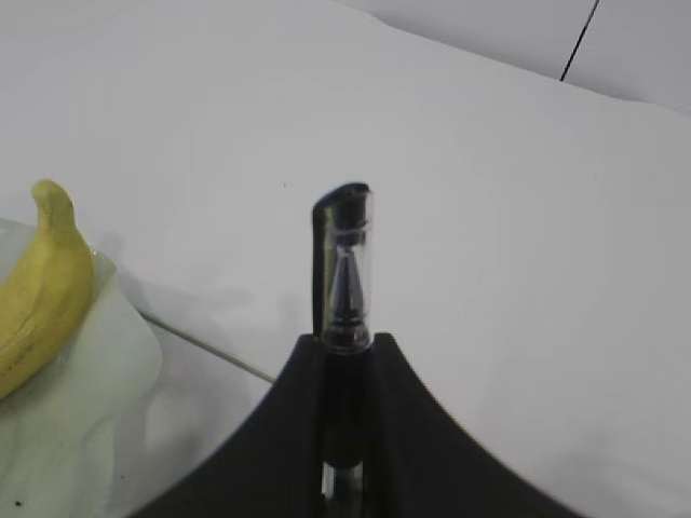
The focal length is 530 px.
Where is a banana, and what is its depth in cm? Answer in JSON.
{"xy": [46, 290], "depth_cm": 25.1}
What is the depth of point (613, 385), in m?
0.336
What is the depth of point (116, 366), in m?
0.255
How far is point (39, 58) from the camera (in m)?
0.535
